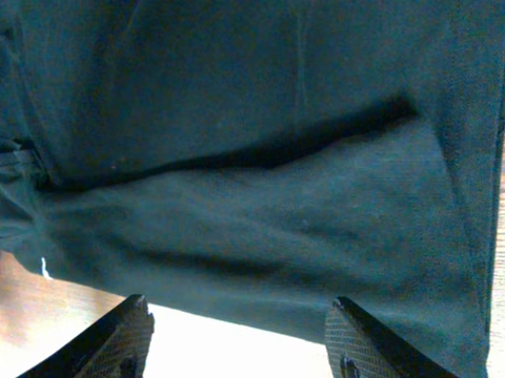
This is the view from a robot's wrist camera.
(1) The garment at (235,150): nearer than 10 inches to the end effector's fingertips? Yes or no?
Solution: Yes.
